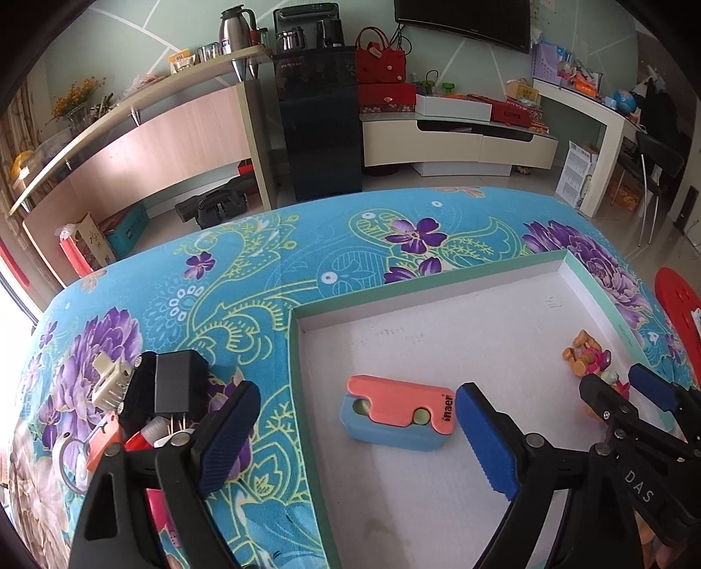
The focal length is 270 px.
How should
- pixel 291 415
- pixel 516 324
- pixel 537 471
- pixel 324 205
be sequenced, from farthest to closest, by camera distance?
1. pixel 324 205
2. pixel 516 324
3. pixel 291 415
4. pixel 537 471

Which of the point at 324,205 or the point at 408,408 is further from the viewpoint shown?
the point at 324,205

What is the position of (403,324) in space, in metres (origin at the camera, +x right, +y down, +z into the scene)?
(0.038, 0.012, 0.213)

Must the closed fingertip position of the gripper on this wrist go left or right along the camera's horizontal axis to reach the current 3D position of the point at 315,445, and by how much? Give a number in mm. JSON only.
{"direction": "left", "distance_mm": 25}

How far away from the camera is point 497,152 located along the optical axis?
1.151m

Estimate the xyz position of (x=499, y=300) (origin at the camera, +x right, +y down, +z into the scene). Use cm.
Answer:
(13.1, -0.8, 22.0)

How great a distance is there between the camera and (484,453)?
0.074 meters

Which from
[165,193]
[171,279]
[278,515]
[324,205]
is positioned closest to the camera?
[278,515]

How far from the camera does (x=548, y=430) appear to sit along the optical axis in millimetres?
144

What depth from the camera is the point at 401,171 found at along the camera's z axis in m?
1.329

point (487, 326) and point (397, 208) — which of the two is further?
point (397, 208)

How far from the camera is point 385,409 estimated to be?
0.498 ft

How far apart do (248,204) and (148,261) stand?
97.6cm

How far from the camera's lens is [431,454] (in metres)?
0.148

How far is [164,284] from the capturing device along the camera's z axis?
25.6 cm

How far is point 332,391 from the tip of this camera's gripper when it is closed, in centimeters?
5.9

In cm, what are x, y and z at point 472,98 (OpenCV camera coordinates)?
(64.8, -116.9, 104.6)

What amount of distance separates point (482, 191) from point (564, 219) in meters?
0.144

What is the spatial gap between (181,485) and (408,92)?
58.67 inches

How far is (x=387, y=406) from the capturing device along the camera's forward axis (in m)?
0.152

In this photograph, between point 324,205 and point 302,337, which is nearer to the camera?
point 302,337

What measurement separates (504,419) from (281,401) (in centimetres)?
15.1

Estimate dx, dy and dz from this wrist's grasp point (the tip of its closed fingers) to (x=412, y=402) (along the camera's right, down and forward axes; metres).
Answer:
(0.034, 0.022, 0.021)

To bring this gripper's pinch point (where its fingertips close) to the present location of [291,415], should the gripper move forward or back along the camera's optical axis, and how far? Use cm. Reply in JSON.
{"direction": "forward", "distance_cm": 4.4}

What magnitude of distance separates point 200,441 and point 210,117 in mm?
1348

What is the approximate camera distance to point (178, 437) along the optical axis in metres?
0.065

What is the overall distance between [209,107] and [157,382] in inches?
49.63
